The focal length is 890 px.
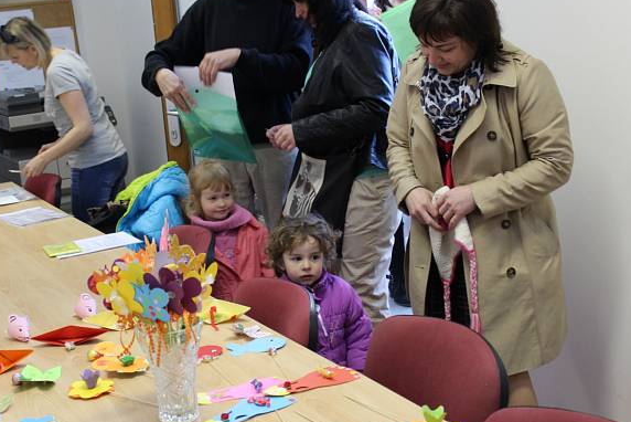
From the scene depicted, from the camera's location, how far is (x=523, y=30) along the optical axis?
9.63ft

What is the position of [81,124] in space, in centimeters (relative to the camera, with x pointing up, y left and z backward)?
(39, 105, -400)

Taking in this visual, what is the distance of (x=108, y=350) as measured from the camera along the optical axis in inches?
85.0

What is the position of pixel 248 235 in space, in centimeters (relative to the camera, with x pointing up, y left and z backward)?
(-9, 25, -334)

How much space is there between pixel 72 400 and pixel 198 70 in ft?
5.92

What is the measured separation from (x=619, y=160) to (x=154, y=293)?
5.42 feet

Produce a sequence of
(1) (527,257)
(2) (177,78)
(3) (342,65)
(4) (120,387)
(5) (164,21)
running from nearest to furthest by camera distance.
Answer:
(4) (120,387) → (1) (527,257) → (3) (342,65) → (2) (177,78) → (5) (164,21)

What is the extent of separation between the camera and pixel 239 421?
175 centimetres

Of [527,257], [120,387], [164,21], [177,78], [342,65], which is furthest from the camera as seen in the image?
[164,21]

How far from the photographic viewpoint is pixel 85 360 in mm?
2127

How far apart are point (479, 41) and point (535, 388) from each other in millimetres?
1373

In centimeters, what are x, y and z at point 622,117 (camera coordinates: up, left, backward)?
(27, -91, -267)

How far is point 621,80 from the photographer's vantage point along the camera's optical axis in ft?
8.70

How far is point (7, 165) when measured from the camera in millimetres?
5740

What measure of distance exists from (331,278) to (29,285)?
94 centimetres

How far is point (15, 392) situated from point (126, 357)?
0.26 meters

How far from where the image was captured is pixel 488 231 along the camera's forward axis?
2.46 metres

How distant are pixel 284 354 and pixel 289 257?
30.4 inches

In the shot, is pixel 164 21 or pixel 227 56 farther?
pixel 164 21

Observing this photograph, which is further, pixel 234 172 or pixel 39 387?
pixel 234 172

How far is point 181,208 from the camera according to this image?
3.74m

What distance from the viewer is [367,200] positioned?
3.05 metres

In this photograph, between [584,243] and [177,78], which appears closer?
[584,243]
